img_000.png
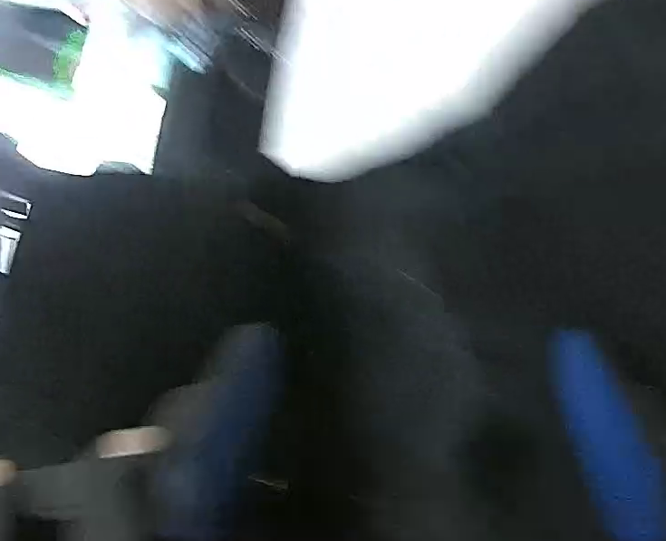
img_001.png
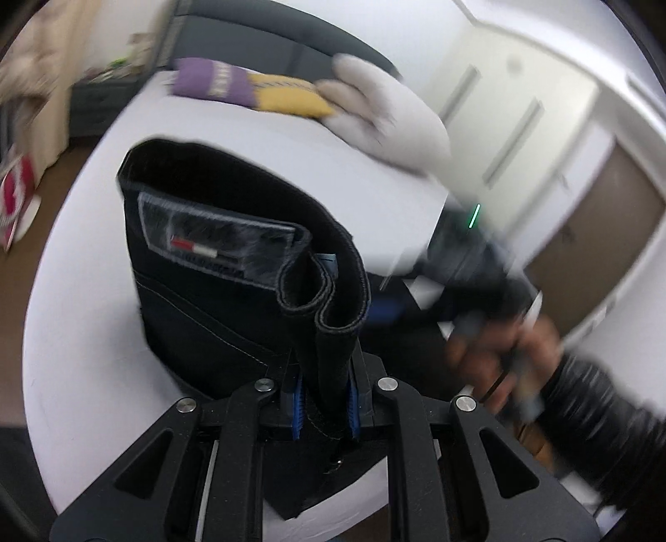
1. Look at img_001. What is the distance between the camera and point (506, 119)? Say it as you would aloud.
one hundred eighty-four centimetres
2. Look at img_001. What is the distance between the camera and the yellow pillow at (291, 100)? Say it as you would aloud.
one hundred thirteen centimetres
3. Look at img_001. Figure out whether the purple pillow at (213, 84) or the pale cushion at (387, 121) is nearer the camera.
the purple pillow
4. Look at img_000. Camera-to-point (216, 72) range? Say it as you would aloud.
one hundred sixty-one centimetres
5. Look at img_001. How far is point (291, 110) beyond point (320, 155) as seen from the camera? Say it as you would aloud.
twenty-five centimetres
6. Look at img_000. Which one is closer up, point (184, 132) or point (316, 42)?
point (316, 42)
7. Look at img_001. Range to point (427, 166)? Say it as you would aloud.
one hundred twenty-nine centimetres
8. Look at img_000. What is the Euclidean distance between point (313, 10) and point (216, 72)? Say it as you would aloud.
one hundred twenty-four centimetres
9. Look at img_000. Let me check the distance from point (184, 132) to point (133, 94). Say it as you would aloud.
one hundred twenty-two centimetres
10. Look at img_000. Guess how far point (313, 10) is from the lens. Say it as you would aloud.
forty-eight centimetres
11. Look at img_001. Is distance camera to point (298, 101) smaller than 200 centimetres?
yes
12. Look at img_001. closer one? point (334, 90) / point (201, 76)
point (201, 76)
